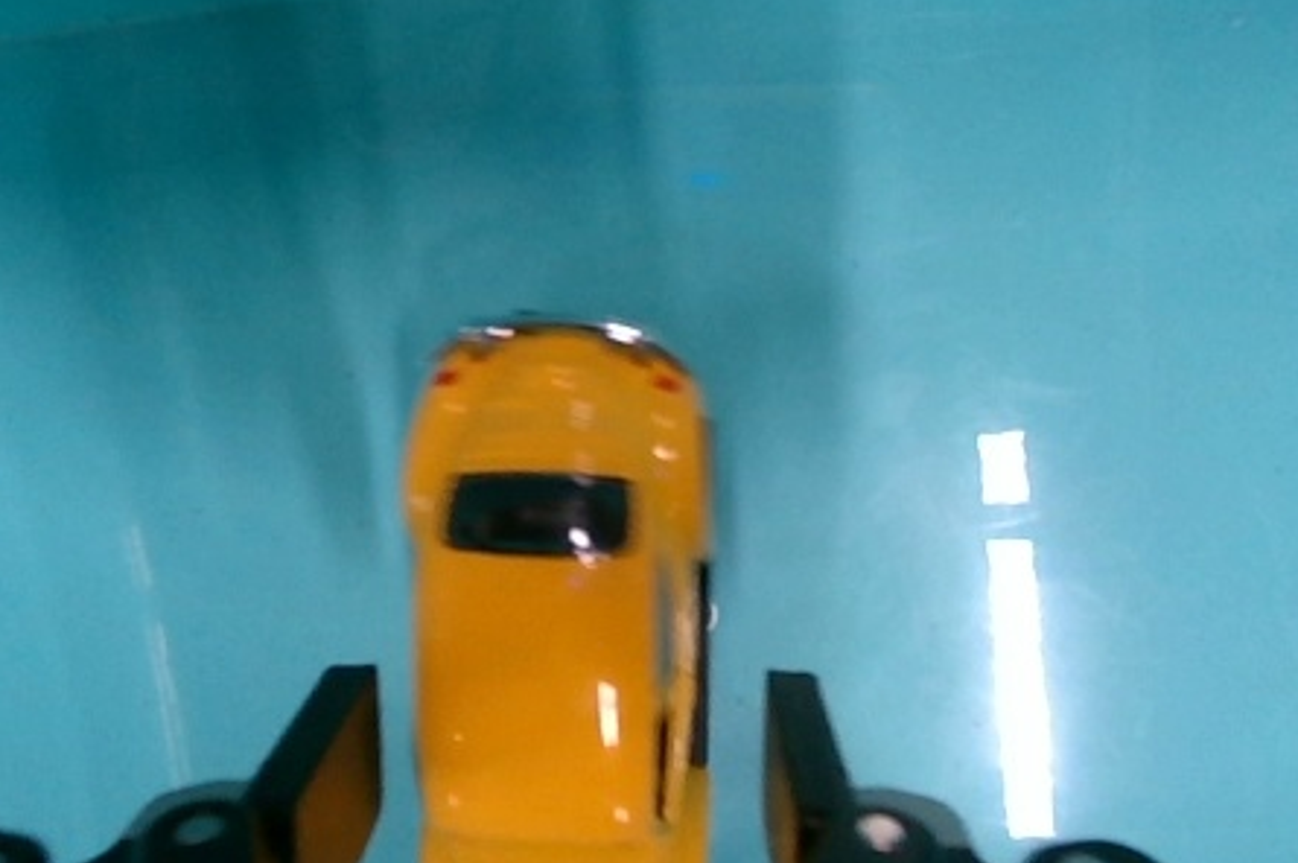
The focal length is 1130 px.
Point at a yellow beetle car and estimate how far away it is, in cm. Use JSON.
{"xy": [558, 462], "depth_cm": 13.8}
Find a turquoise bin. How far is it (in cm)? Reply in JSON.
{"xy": [1010, 30], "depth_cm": 17.3}
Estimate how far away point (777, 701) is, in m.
0.144
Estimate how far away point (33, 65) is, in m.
0.185
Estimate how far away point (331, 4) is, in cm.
18.0
